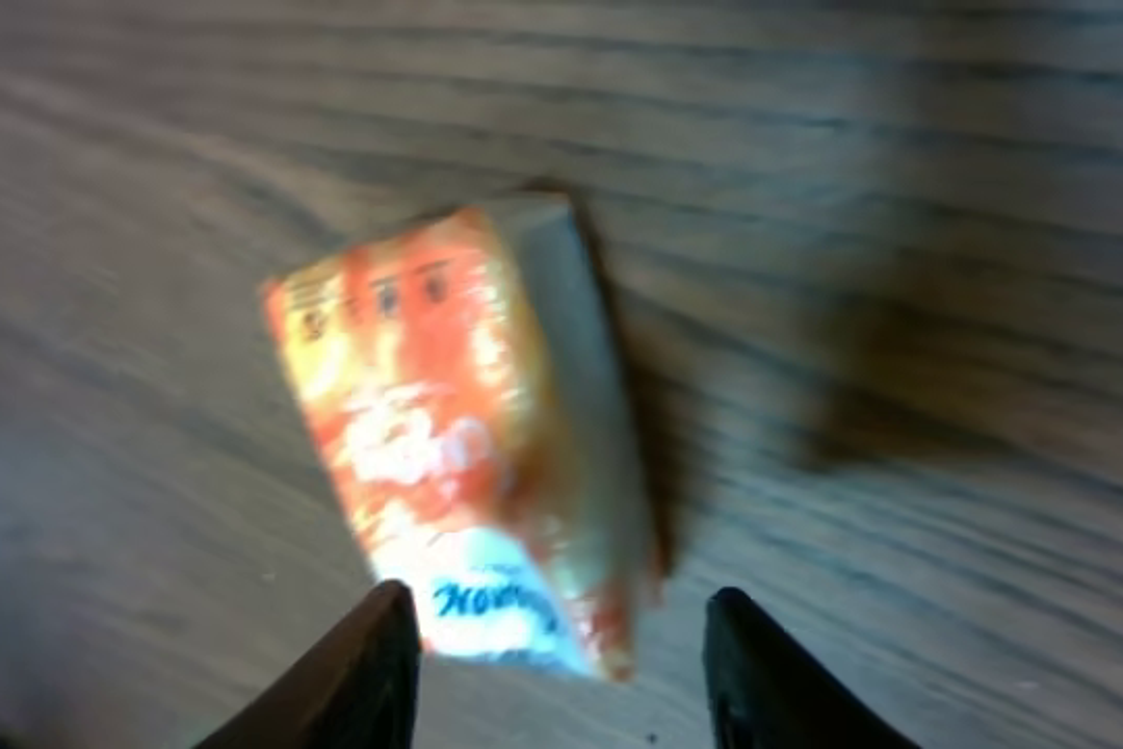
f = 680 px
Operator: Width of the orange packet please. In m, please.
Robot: 0.050
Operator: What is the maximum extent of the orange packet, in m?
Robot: 0.070
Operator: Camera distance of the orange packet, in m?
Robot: 0.093
